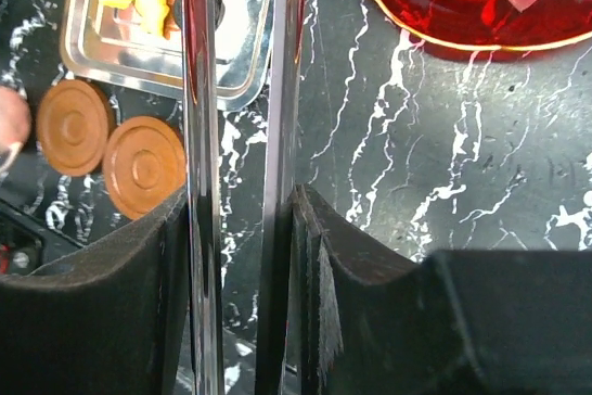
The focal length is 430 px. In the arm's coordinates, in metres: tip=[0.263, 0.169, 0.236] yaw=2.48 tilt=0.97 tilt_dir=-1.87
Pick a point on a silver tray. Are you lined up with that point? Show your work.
Silver tray: pixel (105, 46)
Going straight down, the gripper lands at: (372, 164)
Offset right in the picture ≈ -0.286 m
Offset up in the picture ≈ 0.120 m
Picture right, in the arm's axes = (cos(yaw), sin(yaw)) = (cos(2.48), sin(2.48)) = (-0.789, 0.614)
Picture up, in the arm's axes = (-sin(yaw), cos(yaw)) = (-0.614, -0.789)
Move = offset right · picture right + offset up · picture up = -0.286 · (-0.789, 0.614) + 0.120 · (-0.614, -0.789) = (0.152, -0.270) m
Target = tip + move = (0.263, 0.169) + (0.152, -0.270) = (0.415, -0.101) m
Length of the move = √(0.152² + (-0.270)²) = 0.310 m
Lined up (within 0.02 m)? 0.310 ≥ 0.02, so no
